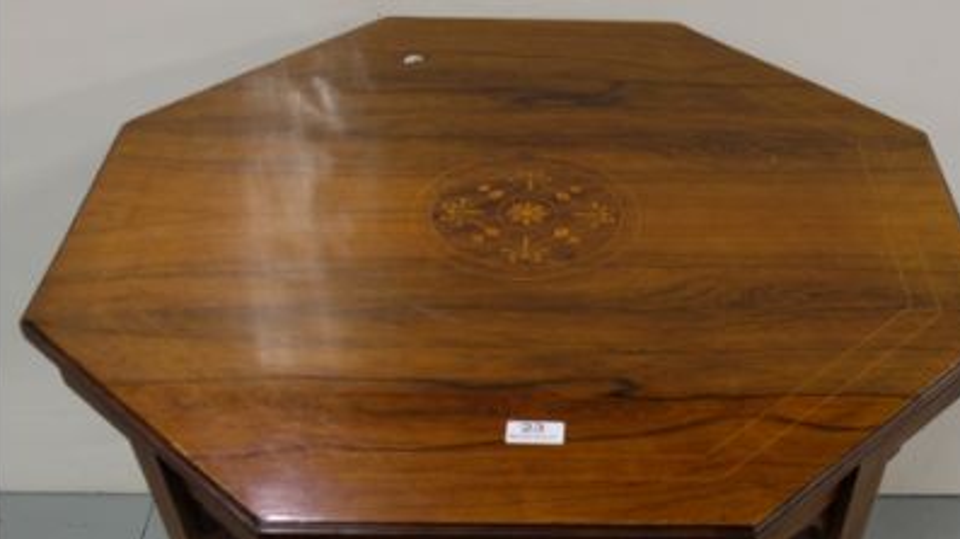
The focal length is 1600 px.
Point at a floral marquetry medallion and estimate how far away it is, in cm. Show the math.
Position in the image: (528, 216)
Edges: (431, 216), (625, 218)
Size in the image = √((625 - 431)² + (218 - 216)²) = 194 px
Physical size ≈ 16.1 cm
Distance from the camera = focal length × physical size / size in the image = 1600 × 16.1 / 194 = 132.8 cm
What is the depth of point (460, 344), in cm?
122.5
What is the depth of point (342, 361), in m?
1.21
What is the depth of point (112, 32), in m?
1.67
